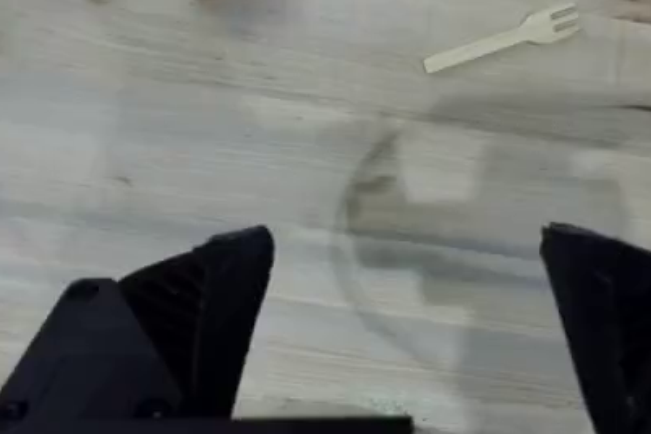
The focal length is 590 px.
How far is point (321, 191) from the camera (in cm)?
43.1
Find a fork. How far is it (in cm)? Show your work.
Location: (549, 25)
Opposite edges: (422, 61), (577, 17)
Apparent size = √((577 - 422)² + (61 - 17)²) = 161 px
Real size ≈ 11.2 cm
Depth = focal length · real size / apparent size = 590 · 11.2 / 161 = 41.0 cm
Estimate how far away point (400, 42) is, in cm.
41.8
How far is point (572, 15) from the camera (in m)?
0.412
